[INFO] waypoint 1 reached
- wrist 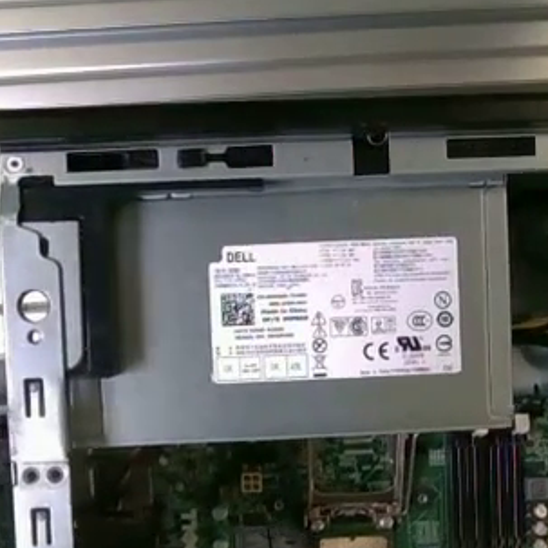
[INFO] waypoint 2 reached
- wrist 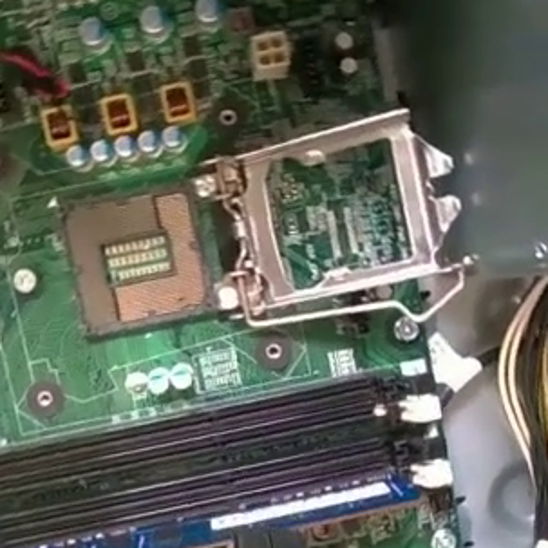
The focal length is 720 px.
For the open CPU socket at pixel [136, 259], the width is 1.6 in.
